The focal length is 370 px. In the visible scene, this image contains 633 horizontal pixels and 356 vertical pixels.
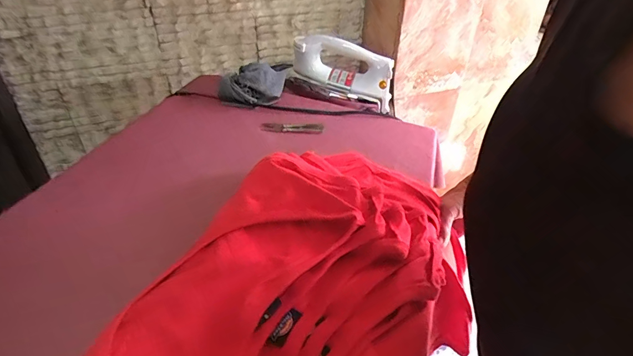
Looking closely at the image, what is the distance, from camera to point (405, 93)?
0.879m

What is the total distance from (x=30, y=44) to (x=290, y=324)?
69.2 centimetres

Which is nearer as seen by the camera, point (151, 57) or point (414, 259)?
point (414, 259)

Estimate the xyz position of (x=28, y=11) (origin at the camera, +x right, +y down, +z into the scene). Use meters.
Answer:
(-0.480, -0.277, 0.622)

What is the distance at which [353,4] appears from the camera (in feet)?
2.926

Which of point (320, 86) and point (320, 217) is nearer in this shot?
point (320, 217)

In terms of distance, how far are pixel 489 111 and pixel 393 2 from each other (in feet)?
1.397

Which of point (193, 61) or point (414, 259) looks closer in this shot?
point (414, 259)

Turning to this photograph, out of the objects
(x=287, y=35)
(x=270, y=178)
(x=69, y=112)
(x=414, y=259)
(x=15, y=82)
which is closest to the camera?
(x=414, y=259)

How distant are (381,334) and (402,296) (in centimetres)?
4.4

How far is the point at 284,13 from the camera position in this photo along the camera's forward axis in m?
0.839

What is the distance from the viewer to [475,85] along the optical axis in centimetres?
95.1

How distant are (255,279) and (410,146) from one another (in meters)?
0.380

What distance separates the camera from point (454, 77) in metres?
0.912

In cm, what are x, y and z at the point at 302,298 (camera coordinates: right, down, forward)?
(-1.3, 11.1, 34.4)

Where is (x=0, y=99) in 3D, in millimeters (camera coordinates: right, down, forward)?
(-570, -141, 672)

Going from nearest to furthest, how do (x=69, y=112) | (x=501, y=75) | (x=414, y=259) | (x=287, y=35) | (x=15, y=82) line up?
1. (x=414, y=259)
2. (x=15, y=82)
3. (x=69, y=112)
4. (x=287, y=35)
5. (x=501, y=75)

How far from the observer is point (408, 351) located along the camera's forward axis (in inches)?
13.19

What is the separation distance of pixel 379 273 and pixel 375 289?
0.062 ft

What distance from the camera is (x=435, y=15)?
2.610 ft

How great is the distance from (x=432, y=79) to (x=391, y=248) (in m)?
0.626

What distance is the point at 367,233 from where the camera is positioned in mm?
386

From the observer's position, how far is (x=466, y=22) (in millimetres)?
830
